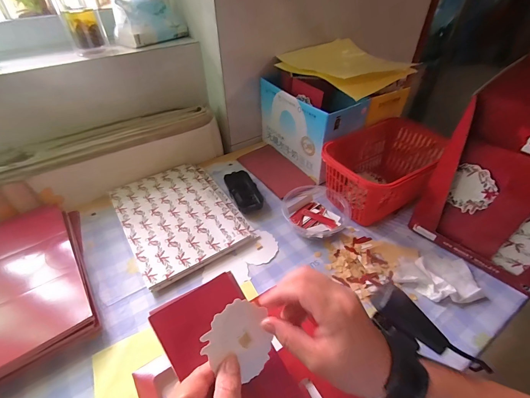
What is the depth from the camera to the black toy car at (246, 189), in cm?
55.9
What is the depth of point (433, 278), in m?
0.411
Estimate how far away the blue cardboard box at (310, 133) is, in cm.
62.2
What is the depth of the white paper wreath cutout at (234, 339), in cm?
25.7
